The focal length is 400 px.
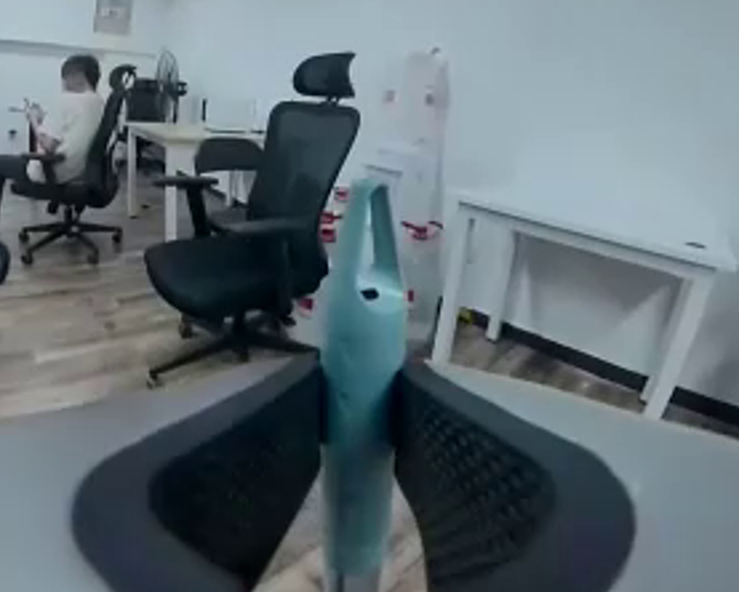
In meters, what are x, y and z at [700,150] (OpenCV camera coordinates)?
(1.186, -0.431, 1.131)

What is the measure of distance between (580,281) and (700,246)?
67.7 cm

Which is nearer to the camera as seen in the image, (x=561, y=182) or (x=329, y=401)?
(x=329, y=401)

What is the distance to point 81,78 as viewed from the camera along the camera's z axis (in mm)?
1668

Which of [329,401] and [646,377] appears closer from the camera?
[329,401]

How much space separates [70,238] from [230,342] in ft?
5.495

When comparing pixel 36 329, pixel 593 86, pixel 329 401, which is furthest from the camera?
pixel 36 329

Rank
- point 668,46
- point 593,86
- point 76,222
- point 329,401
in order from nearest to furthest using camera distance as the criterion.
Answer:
point 329,401, point 668,46, point 593,86, point 76,222

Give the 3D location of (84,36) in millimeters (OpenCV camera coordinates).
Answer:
(-3302, -2703, 3275)

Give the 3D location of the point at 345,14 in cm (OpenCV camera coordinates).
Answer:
(-14.4, -166.8, 200.0)

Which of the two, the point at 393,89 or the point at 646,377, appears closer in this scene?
the point at 646,377

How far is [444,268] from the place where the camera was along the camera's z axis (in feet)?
6.301

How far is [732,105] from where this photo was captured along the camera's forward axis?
3.281 feet

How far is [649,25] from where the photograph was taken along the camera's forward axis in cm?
107.3

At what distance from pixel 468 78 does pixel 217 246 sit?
133.4cm

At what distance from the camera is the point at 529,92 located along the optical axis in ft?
4.851

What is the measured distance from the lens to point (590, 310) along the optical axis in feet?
5.279

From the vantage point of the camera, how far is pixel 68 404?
117.2 centimetres

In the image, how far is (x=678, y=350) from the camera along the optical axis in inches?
38.16

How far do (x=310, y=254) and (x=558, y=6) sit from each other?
1411 mm

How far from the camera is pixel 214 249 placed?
1.372 metres

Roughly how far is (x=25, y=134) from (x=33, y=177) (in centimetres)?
282.9

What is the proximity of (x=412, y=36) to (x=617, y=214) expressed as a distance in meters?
1.359
